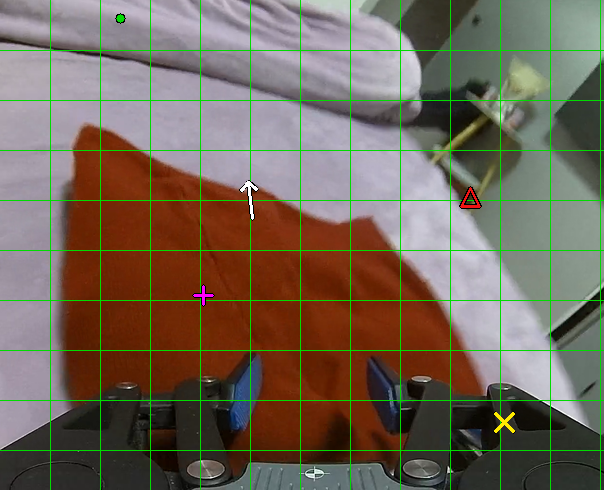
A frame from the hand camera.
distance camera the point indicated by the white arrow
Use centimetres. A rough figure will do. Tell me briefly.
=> Looks like 38 centimeters.
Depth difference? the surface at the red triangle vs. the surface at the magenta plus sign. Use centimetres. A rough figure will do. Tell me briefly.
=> 188 centimeters more distance.
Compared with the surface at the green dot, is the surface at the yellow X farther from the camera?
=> No
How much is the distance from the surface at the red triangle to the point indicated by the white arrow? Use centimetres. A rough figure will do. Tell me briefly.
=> 200 centimeters
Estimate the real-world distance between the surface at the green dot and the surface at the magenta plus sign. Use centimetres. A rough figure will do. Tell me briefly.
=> roughly 54 centimeters
